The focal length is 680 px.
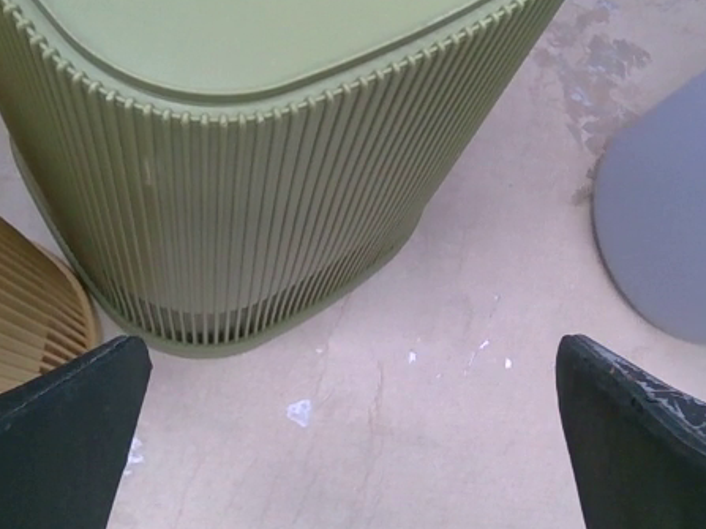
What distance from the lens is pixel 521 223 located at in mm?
517

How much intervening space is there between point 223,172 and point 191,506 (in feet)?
0.96

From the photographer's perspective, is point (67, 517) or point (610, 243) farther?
point (610, 243)

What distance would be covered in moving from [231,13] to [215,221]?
0.254ft

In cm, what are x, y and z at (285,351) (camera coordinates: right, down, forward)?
(-4.5, 5.7, 45.8)

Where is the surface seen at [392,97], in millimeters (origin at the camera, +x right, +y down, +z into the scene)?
(12, -49, 198)

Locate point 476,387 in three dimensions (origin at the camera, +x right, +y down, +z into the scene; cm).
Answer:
(8.7, 8.6, 47.8)

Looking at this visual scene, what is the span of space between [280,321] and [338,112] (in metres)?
0.27

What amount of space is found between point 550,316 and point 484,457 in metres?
0.12

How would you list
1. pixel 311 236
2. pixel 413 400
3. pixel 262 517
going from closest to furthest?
pixel 311 236
pixel 262 517
pixel 413 400

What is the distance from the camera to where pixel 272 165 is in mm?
199

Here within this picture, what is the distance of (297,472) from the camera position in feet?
1.45

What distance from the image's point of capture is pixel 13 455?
3.77 inches

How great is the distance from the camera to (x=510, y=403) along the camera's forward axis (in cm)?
48.0

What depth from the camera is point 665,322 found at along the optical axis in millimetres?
489

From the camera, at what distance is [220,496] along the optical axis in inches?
16.88

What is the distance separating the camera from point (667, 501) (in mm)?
92

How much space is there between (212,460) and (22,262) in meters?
0.18

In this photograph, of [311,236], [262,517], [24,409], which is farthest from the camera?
[262,517]

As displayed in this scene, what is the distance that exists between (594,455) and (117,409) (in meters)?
0.09

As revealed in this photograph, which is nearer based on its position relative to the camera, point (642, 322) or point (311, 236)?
point (311, 236)

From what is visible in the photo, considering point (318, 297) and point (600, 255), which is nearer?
point (318, 297)

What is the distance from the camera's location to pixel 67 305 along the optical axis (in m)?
0.38
